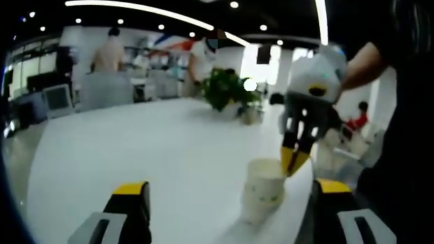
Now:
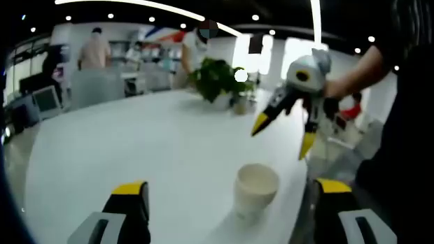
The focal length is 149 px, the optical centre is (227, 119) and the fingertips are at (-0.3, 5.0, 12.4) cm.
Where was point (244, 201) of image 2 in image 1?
[250, 208]
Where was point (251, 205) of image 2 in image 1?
[257, 212]
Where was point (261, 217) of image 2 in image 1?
[267, 224]
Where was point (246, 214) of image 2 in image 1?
[252, 220]
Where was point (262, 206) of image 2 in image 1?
[268, 213]
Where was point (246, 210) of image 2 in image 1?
[252, 216]
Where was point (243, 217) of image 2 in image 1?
[250, 223]
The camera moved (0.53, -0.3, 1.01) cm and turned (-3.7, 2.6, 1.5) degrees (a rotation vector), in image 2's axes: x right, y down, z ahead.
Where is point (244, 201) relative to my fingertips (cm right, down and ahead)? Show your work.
Same point in image 1: (250, 208)
Lens distortion: too large to triangulate
Depth by eye ≈ 20.9 cm
Right of the camera ≈ 2.6 cm
Down from the camera ≈ 12.9 cm
Offset = (right, down, depth) - fingertips = (2.6, 12.9, 20.9) - (-0.3, 5.0, 12.4) = (2.9, 7.9, 8.5) cm
Between the fingers? no
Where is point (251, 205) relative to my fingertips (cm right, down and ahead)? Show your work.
Same point in image 1: (257, 212)
Lens distortion: too large to triangulate
Depth by eye ≈ 20.2 cm
Right of the camera ≈ 3.7 cm
Down from the camera ≈ 13.3 cm
Offset = (right, down, depth) - fingertips = (3.7, 13.3, 20.2) - (-0.3, 5.0, 12.4) = (4.0, 8.3, 7.8) cm
Between the fingers? no
